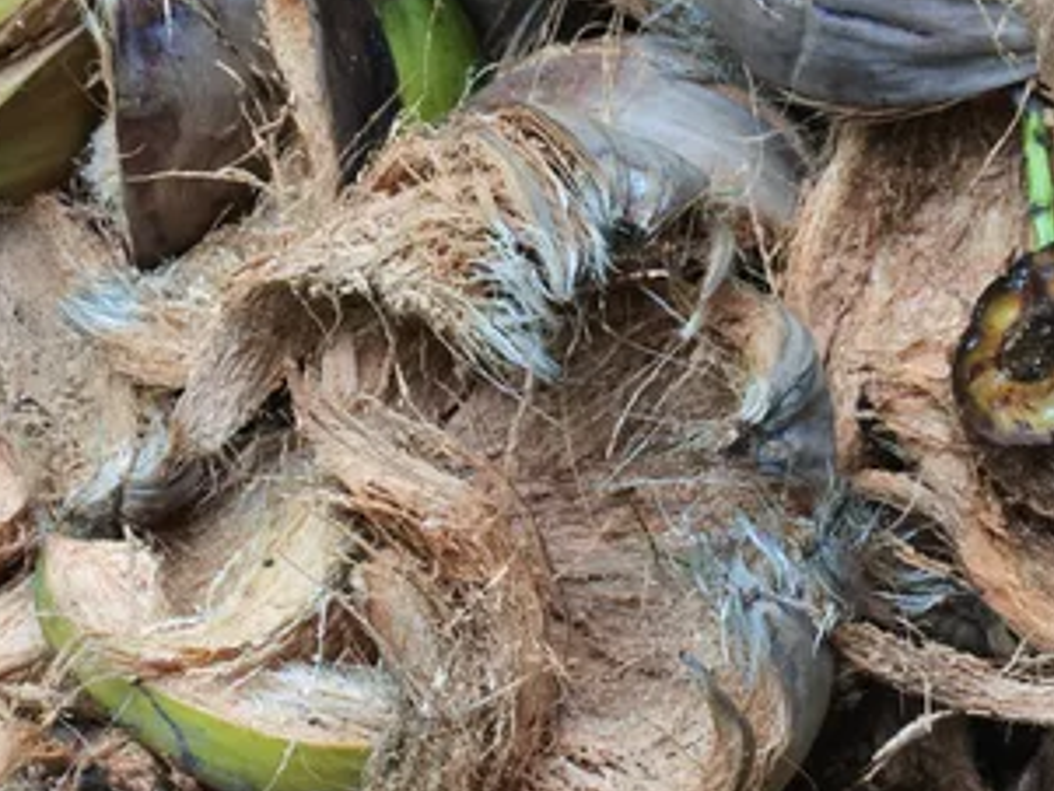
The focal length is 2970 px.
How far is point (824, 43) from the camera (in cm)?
88.6
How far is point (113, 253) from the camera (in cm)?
98.7
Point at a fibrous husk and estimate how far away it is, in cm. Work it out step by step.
Position in the image: (460, 236)
Opposite edges: (131, 369), (754, 110)
Size in the image = sqrt((754 - 131)^2 + (369 - 110)^2) = 675 px
True size: about 20.0 cm
Distance = focal length * true size / size in the image = 2970 * 20.0 / 675 = 88.0 cm
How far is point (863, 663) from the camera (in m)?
0.87
